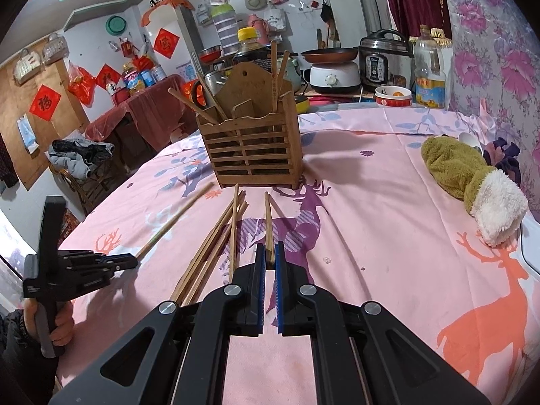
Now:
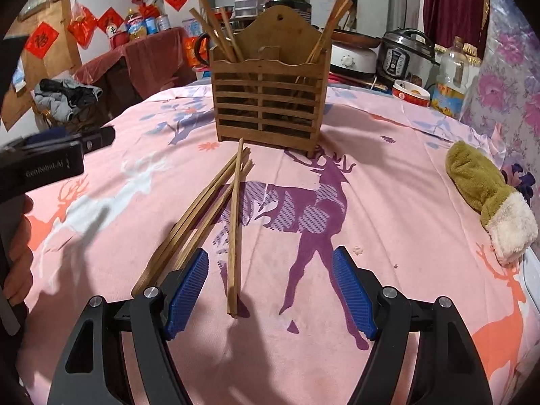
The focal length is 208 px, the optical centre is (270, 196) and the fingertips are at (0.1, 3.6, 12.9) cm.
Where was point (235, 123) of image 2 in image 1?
[229, 172]
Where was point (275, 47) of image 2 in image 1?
[247, 101]
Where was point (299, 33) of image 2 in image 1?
[264, 84]
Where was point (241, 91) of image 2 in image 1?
[227, 146]
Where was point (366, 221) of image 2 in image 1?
[335, 235]
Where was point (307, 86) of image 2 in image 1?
[275, 132]
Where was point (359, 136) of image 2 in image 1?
[338, 157]
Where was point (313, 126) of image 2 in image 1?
[290, 163]
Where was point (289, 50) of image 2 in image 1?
[259, 101]
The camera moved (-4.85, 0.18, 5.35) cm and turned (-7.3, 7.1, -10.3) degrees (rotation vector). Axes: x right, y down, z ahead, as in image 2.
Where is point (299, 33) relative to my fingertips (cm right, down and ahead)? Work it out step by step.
In image 1: (264, 84)
Lens distortion: too large to triangulate
Estimated depth ≈ 21.0 cm
Right of the camera ≈ 3.8 cm
Down from the camera ≈ -21.4 cm
From the fingertips = (right, down, depth) - fingertips = (3.8, -21.4, 21.0) - (0.1, 3.6, 12.9) = (3.7, -25.0, 8.1) cm
Would the fingertips close on that exact spot? no
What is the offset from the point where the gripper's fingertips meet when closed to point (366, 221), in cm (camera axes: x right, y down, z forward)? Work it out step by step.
In image 1: (335, 235)
Lens distortion: small
Without the rotation = (335, 235) rotated by (7.3, -7.1, 10.3) degrees = (302, 216)
Shift in x = 302 - 366 = -64 px
Pixels from centre = 302 - 270 = 32 px
Depth = (focal length * move right - pixels from centre * move ahead) / shift = (208 * (-4.85) - 32 * 5.35) / (-64) = (-1008.8 - 171.2) / (-64) = -1180 / (-64) = 18.4 cm
Right of the camera ≈ 9.2 cm
Down from the camera ≈ 2.4 cm
From the fingertips = (right, down, depth) - fingertips = (9.2, 2.4, 18.4) - (0.1, 3.6, 12.9) = (9.1, -1.2, 5.5) cm
Would the fingertips close on that exact spot? no
